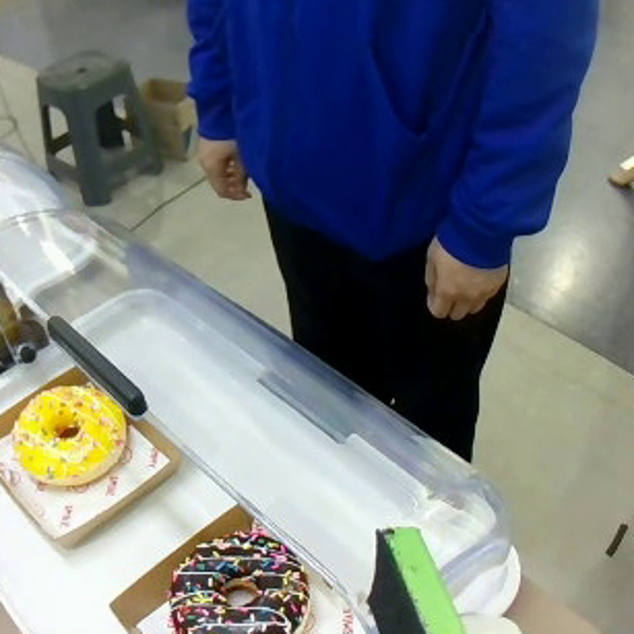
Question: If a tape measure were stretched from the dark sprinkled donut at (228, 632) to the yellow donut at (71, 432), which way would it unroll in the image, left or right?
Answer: Left.

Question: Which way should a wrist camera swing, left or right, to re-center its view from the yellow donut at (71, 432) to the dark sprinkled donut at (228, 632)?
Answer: Right.

